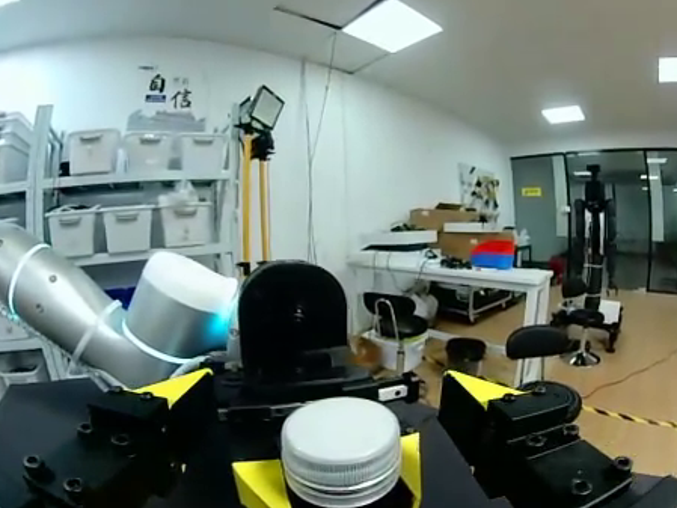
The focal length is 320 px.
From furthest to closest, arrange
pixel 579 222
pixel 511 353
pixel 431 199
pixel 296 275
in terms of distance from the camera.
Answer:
pixel 431 199
pixel 579 222
pixel 511 353
pixel 296 275

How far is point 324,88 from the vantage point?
251.5cm

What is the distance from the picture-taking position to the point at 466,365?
1721 mm

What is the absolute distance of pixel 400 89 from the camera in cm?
301.6

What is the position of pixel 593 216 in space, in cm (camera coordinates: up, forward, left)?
(34.2, 197.8, -208.8)

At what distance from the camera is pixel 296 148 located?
7.816 feet

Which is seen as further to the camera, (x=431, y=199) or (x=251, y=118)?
(x=431, y=199)

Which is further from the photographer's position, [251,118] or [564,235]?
[564,235]

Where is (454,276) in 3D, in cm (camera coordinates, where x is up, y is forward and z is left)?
(-12.6, 176.4, -67.6)

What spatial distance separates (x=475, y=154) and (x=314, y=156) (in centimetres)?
256.2

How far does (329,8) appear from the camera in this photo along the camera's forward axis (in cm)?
170.0

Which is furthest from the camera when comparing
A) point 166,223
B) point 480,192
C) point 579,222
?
point 480,192

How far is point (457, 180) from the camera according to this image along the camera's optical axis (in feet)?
11.904

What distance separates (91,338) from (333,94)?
2.786 m

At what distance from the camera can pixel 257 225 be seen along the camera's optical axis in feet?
7.077

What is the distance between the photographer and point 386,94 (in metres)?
2.931

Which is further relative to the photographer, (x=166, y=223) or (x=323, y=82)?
(x=323, y=82)

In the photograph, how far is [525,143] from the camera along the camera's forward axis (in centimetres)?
432.3

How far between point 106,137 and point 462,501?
5.992 ft

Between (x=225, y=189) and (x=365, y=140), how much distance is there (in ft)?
4.949

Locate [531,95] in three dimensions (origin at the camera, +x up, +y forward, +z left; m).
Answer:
(1.787, 2.738, -2.139)

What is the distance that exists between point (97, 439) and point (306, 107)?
8.838 feet

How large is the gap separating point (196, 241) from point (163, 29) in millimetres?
1661
